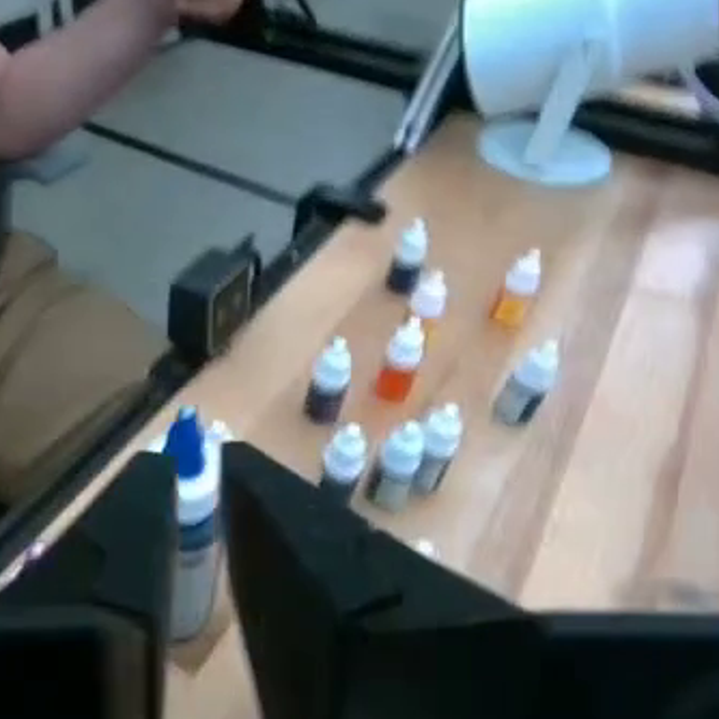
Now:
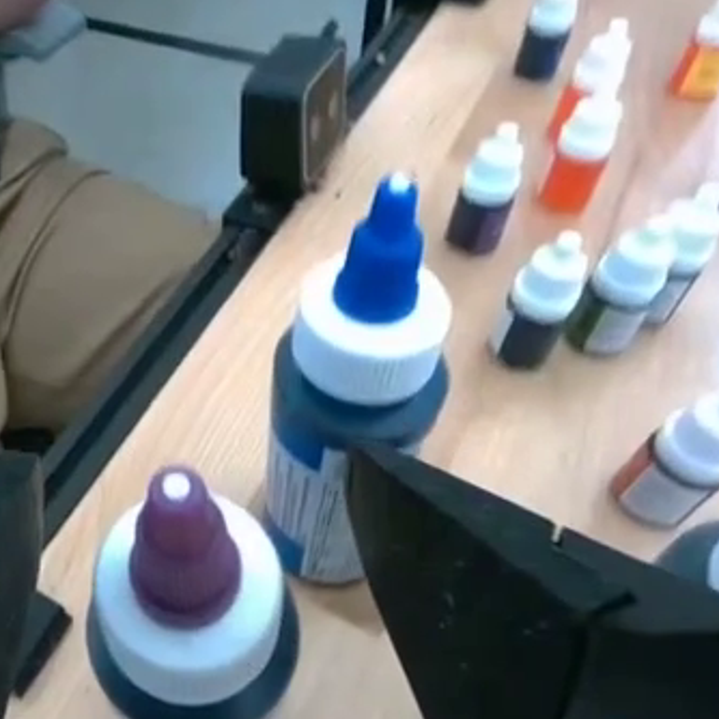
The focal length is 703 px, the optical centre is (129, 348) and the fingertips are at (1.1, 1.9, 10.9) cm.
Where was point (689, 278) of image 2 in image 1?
[442, 465]
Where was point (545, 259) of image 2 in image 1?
[342, 441]
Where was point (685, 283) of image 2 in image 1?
[440, 467]
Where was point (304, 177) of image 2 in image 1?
[209, 349]
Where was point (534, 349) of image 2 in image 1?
[336, 500]
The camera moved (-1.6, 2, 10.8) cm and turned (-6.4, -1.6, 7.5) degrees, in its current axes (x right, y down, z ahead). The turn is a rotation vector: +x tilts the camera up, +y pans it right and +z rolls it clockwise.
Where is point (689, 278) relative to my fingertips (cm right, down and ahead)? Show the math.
In image 1: (442, 465)
Lens distortion: small
Without the rotation = (442, 465) rotated by (6.4, 1.6, -7.5) degrees = (470, 344)
Disparity in x = 470 - 689 = -219 px
Pixels from centre = 470 - 129 = 341 px
Depth = (focal length * move right - pixels from centre * move ahead) / disparity = (703 * (-1.6) - 341 * 10.8) / (-219) = (-1124.8 - 3682.8) / (-219) = -4807.6 / (-219) = 22.0 cm
Right of the camera: about 17.8 cm
Down from the camera: about -2.2 cm
From the fingertips = (right, down, depth) - fingertips = (17.8, -2.2, 22.0) - (1.1, 1.9, 10.9) = (16.7, -4.1, 11.1) cm
Between the fingers? no
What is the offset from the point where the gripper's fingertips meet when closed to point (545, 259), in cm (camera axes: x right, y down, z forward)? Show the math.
In image 1: (342, 441)
Lens distortion: small
Without the rotation = (342, 441) rotated by (6.4, 1.6, -7.5) degrees = (367, 333)
Disparity in x = 367 - 545 = -178 px
Pixels from centre = 367 - 129 = 238 px
Depth = (focal length * move right - pixels from centre * move ahead) / disparity = (703 * (-1.6) - 238 * 10.8) / (-178) = (-1124.8 - 2570.4) / (-178) = -3695.2 / (-178) = 20.8 cm
Right of the camera: about 12.5 cm
Down from the camera: about -2.6 cm
From the fingertips = (right, down, depth) - fingertips = (12.5, -2.6, 20.8) - (1.1, 1.9, 10.9) = (11.4, -4.5, 9.9) cm
Between the fingers? no
